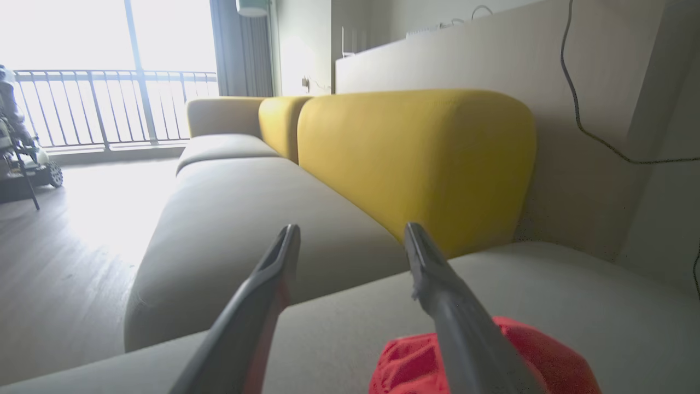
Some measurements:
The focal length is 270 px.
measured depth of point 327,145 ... 42.7 inches
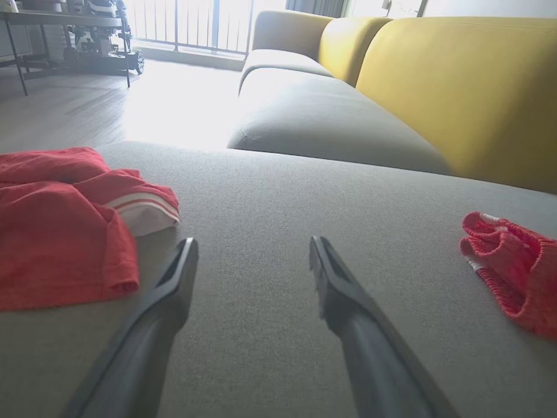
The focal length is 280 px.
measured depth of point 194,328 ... 7.8 inches
